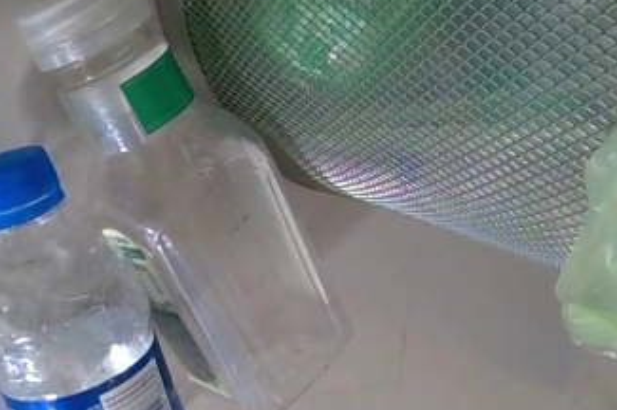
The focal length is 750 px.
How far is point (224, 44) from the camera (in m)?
0.262
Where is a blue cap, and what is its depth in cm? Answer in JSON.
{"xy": [10, 186], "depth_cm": 22.9}
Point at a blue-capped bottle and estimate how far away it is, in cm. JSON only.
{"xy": [69, 346], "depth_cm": 23.7}
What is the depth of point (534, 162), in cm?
18.1
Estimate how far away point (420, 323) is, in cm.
42.6
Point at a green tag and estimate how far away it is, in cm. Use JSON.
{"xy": [158, 92], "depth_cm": 24.2}
